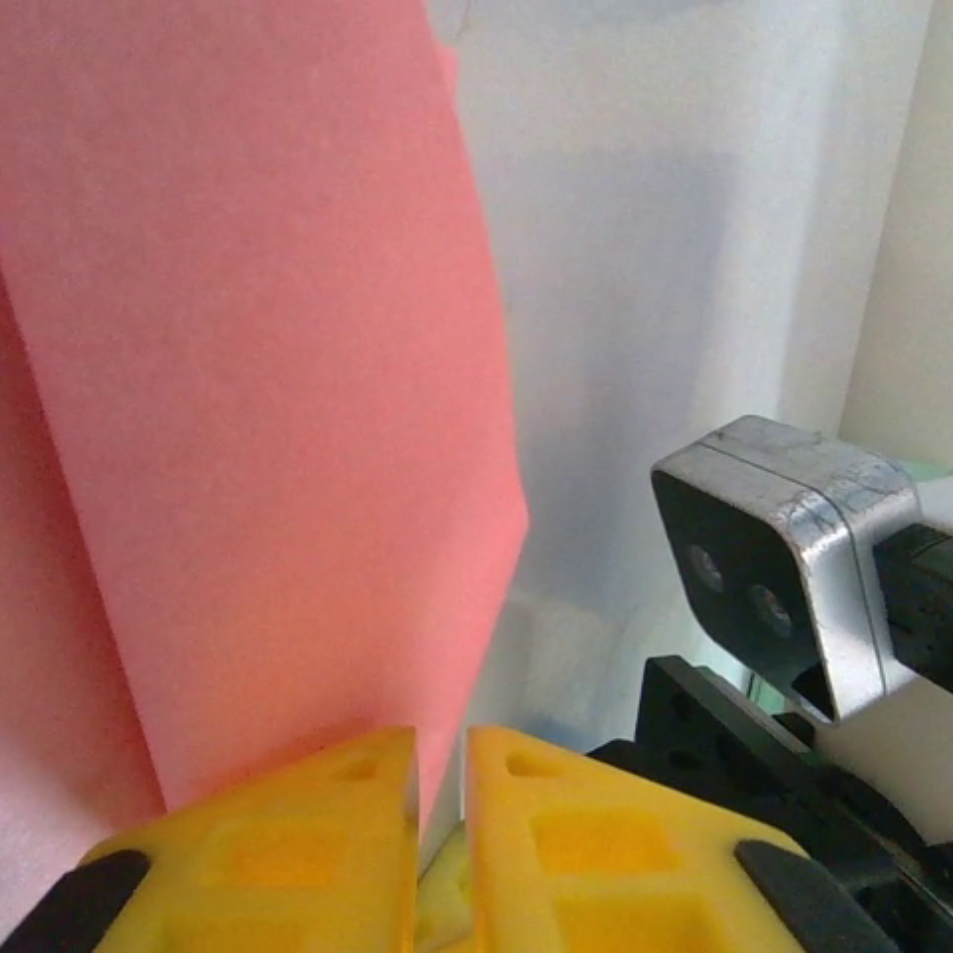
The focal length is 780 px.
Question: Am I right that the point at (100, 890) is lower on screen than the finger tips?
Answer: Yes.

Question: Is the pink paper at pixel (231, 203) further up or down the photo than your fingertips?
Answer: Up.

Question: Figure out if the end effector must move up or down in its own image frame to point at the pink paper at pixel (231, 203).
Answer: Up.

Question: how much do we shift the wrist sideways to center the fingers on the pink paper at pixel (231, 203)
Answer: Left 0.8 inches.

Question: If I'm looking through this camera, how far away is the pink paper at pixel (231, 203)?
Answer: About 2.9 inches.

